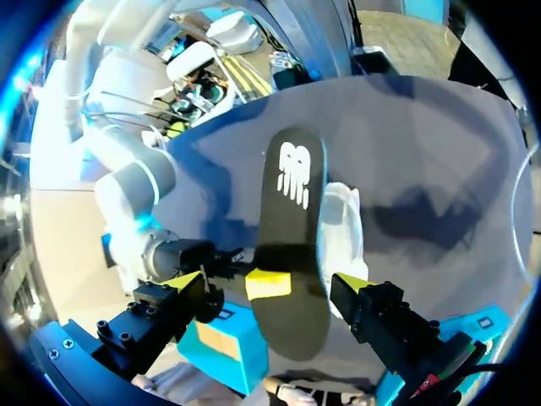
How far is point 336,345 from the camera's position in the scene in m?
0.356

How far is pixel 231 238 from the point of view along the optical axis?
0.518 m

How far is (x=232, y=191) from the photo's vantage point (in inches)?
20.28

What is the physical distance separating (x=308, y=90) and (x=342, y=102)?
105 mm

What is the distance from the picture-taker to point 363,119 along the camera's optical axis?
34.2 cm

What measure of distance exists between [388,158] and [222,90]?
3.545 ft

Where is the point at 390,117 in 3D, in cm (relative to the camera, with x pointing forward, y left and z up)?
(30.8, -28.5, 21.1)

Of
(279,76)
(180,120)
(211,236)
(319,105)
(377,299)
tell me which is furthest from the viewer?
(180,120)

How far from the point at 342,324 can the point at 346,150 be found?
1.399ft

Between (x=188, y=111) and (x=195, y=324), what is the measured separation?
1.293 meters

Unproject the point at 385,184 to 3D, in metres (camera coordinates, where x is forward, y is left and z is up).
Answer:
(0.325, -0.252, 0.048)

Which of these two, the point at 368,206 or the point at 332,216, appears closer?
the point at 332,216

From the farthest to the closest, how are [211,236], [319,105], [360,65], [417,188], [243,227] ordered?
[360,65], [211,236], [243,227], [319,105], [417,188]

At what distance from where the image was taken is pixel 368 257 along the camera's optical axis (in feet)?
1.119

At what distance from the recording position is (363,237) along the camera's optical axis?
0.348 m

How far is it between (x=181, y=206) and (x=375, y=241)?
0.655 m

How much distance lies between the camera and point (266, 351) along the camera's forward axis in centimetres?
45.0

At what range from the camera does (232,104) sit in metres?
0.995

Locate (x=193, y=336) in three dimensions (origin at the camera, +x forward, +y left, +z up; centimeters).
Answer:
(59.8, 33.9, -58.1)

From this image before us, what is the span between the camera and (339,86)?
362 mm

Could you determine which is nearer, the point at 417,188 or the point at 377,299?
the point at 377,299

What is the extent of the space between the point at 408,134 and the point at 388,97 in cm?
10.6

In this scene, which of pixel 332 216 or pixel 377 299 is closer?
pixel 377 299
